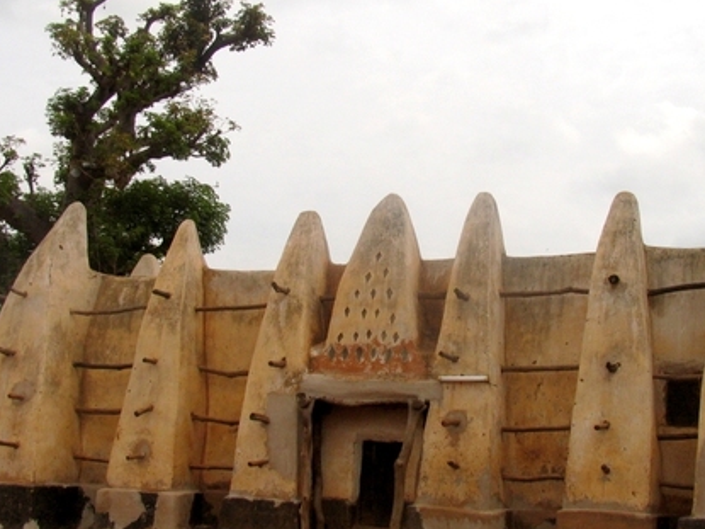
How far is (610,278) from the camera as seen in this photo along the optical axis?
39.7ft

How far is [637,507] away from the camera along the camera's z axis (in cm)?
1111

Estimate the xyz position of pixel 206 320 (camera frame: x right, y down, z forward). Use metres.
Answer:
(-2.20, 0.85, 15.51)

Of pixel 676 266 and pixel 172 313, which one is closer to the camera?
pixel 676 266

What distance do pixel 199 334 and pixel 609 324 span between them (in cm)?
636

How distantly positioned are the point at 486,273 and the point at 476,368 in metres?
1.28

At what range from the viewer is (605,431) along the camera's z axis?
1148cm

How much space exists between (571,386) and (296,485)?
381cm

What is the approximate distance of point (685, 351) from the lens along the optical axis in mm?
12076

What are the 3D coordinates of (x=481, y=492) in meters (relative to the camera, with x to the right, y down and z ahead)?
(1.54, 2.72, 12.01)

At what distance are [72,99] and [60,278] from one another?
25.9ft

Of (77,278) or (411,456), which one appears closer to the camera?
(411,456)

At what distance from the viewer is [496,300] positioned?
13044 mm

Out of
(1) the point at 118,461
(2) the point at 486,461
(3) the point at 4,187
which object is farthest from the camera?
(3) the point at 4,187

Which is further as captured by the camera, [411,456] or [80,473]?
[80,473]

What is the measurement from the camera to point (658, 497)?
11466mm

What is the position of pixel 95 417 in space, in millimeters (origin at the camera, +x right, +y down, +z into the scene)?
(-3951, 2365, 15927)

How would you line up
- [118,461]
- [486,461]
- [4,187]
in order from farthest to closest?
[4,187]
[118,461]
[486,461]

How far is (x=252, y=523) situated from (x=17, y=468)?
3966mm

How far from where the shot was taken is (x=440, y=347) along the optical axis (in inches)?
505

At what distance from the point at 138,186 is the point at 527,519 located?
1374 centimetres

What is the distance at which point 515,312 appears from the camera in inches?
524

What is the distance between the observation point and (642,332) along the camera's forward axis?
11734 millimetres
